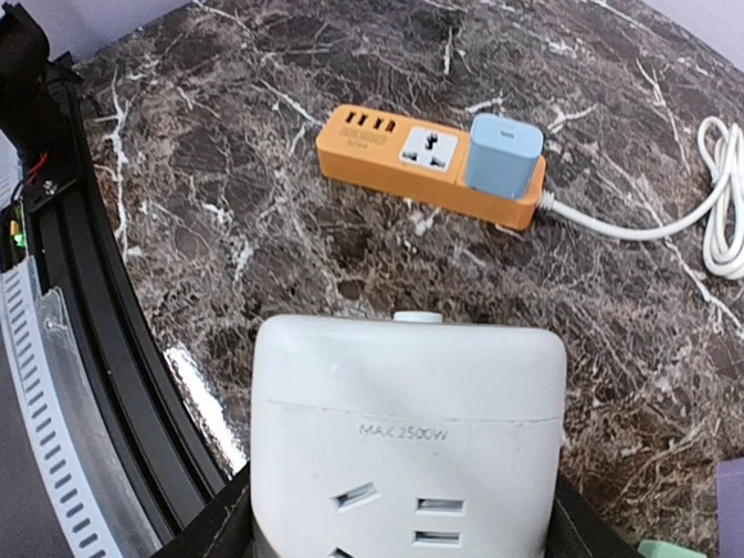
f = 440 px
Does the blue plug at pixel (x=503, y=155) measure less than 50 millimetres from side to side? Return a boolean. True
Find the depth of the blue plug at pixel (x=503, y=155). 241 millimetres.
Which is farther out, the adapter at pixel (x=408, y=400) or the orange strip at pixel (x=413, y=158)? The orange strip.
